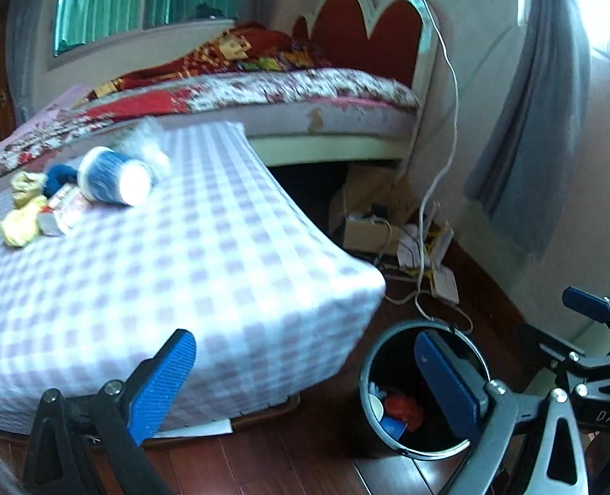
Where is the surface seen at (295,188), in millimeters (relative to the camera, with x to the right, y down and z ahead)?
(-43, -263, 1156)

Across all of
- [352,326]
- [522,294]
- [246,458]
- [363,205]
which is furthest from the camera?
[363,205]

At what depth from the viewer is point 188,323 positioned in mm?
161

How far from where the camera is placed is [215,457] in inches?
15.10

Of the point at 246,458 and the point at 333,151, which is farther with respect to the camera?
the point at 333,151

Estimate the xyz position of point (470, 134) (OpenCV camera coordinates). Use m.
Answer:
(0.568, -0.392, 0.711)

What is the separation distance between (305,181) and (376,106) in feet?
1.597

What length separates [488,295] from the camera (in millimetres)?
746

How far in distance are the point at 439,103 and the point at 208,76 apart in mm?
956

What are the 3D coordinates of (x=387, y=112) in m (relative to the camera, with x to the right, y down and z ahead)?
(0.285, -0.472, 0.794)

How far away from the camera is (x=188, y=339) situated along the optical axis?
0.102 m

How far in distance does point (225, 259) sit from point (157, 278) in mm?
59

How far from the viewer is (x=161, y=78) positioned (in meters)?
1.042

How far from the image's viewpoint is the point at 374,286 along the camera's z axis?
0.692 ft

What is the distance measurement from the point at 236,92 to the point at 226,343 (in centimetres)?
64.5

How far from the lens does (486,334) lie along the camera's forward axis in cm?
65.8

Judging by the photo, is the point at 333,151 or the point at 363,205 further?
the point at 363,205

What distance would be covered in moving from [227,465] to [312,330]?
0.433m

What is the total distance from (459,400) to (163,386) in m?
0.106

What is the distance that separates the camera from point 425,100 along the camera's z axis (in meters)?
0.831

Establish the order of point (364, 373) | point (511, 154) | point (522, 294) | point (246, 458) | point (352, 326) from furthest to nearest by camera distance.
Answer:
point (522, 294) > point (511, 154) > point (246, 458) > point (364, 373) > point (352, 326)

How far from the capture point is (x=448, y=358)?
0.082 metres

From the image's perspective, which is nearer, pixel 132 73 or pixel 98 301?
pixel 98 301
